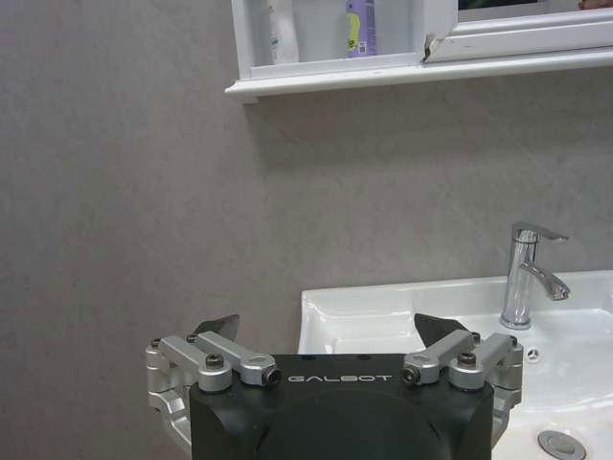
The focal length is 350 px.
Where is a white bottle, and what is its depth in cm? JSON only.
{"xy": [283, 40], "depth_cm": 52.9}
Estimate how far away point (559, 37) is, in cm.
47.6
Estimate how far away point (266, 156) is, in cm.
63.0
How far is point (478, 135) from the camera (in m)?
0.611
